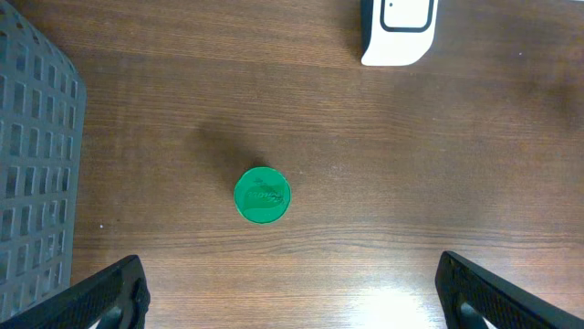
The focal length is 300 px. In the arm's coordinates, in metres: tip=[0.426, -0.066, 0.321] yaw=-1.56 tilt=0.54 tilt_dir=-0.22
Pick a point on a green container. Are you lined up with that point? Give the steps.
Green container: at (262, 195)
Where the gripper would land: (261, 208)
Gap right in the picture ≈ 0.000 m
Gap up in the picture ≈ 0.015 m
Picture right, in the arm's axes = (cos(yaw), sin(yaw)) = (cos(-1.56), sin(-1.56)) = (0.011, -1.000)
Picture up, in the arm's axes = (-sin(yaw), cos(yaw)) = (1.000, 0.011)
Move = gap right × picture right + gap up × picture up = 0.000 × (0.011, -1.000) + 0.015 × (1.000, 0.011) = (0.015, 0.000) m
Target = tip + move = (0.426, -0.066) + (0.015, 0.000) = (0.441, -0.066) m
Distance to move = √(0.015² + 0.000²) = 0.015 m
Lined up (within 0.02 m)? 0.015 < 0.02, so yes
